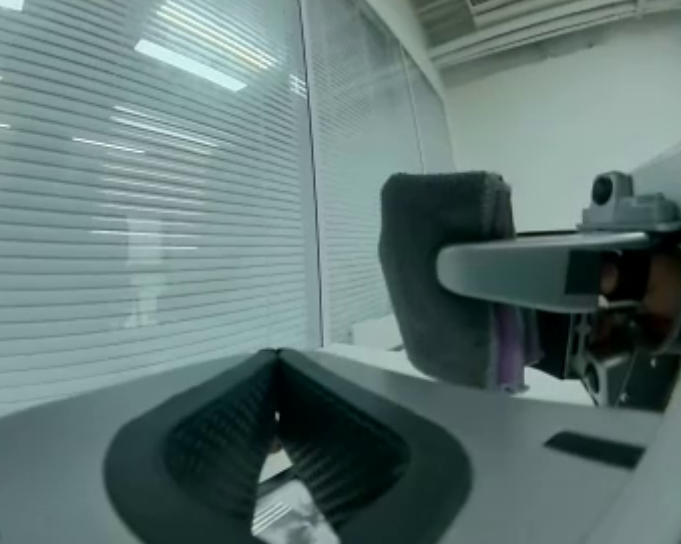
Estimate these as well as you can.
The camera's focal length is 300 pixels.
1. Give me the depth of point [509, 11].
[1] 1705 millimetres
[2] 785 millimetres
1
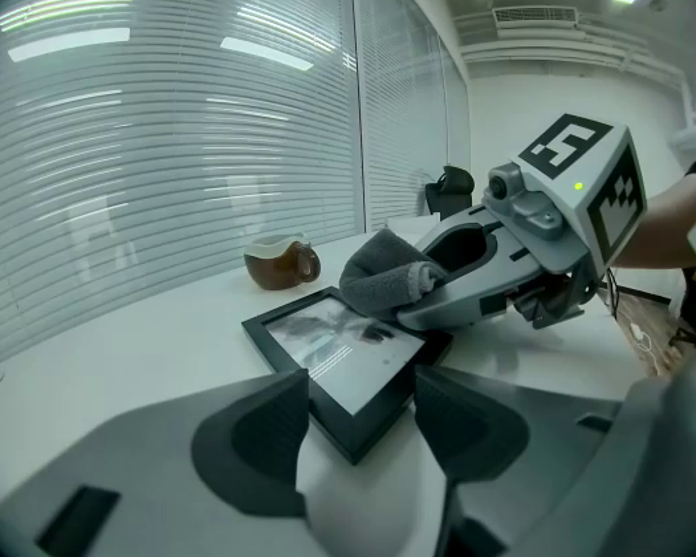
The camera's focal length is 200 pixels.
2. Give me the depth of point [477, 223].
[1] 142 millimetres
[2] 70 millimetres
1
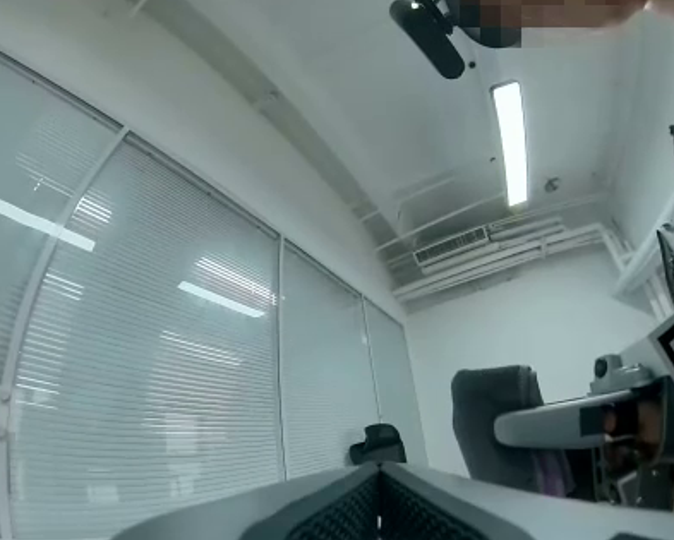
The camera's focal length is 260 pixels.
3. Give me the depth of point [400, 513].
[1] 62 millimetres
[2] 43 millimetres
1
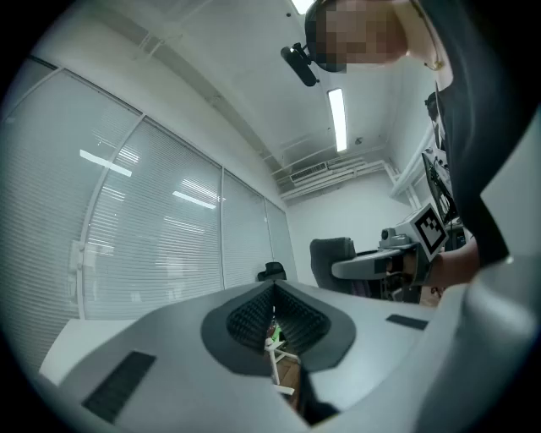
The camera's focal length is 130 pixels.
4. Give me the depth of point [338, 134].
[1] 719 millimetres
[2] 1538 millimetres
2
